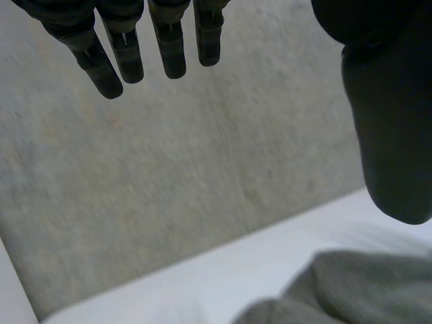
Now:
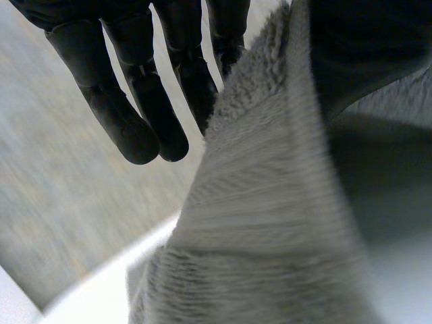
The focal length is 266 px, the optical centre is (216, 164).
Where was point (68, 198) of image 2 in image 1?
[81, 241]
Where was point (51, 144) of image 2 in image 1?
[80, 200]
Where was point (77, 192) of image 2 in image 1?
[89, 239]
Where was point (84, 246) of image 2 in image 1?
[83, 279]
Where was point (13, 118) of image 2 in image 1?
[59, 176]
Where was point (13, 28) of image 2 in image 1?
[79, 114]
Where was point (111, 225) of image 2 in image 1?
[107, 268]
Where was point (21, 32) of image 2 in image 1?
[83, 117]
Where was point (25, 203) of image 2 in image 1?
[50, 239]
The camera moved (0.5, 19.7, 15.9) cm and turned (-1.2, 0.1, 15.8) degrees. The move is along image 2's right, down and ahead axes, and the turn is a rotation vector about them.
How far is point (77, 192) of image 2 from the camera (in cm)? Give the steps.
In image 1: (89, 239)
Lens distortion: small
With the camera's turn undone = (89, 239) rotated by (1.2, -0.1, -15.8) degrees = (114, 265)
Parallax in y = 265 − 192 = 73 px
Pixels from centre = 265 − 164 = 101 px
Depth = (focal length × move down − pixels from centre × move ahead) / parallax = (266 × 19.7 − 101 × 15.9) / 73 = (5240.2 − 1605.9) / 73 = 3634.3 / 73 = 49.8 cm
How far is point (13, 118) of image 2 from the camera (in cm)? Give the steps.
In image 1: (59, 176)
Lens distortion: small
With the camera's turn undone = (59, 176) rotated by (1.2, -0.1, -15.8) degrees = (67, 213)
Parallax in y = 213 − 118 = 95 px
Pixels from centre = 213 − 164 = 49 px
Depth = (focal length × move down − pixels from centre × move ahead) / parallax = (266 × 19.7 − 49 × 15.9) / 95 = (5240.2 − 779.1) / 95 = 4461.1 / 95 = 47.0 cm
